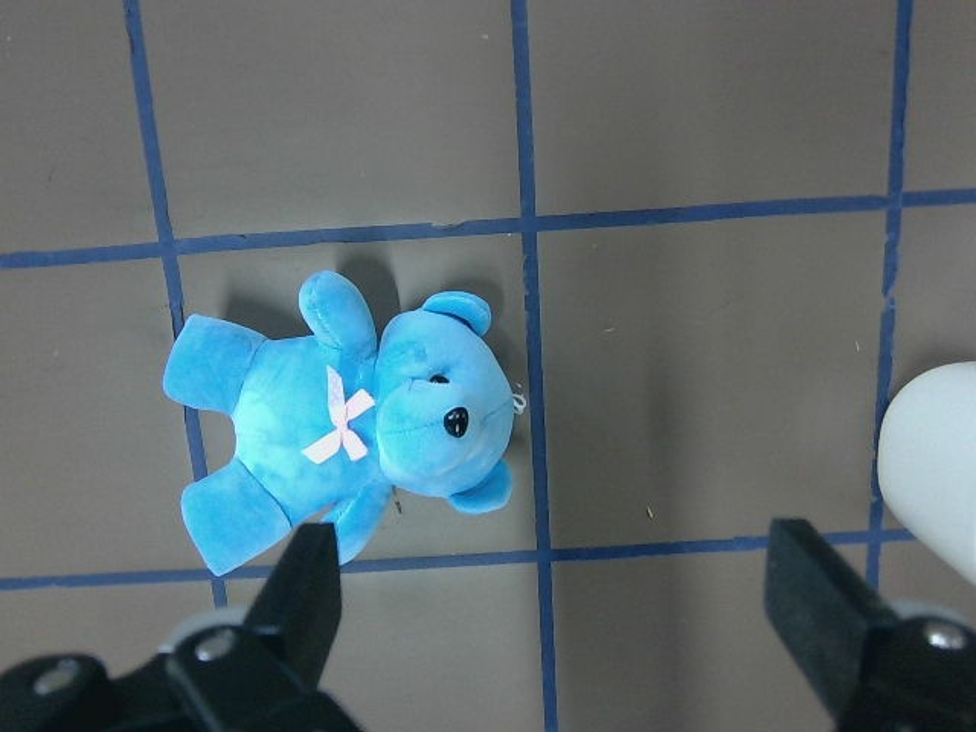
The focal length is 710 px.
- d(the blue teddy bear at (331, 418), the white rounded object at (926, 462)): 35.8 cm.
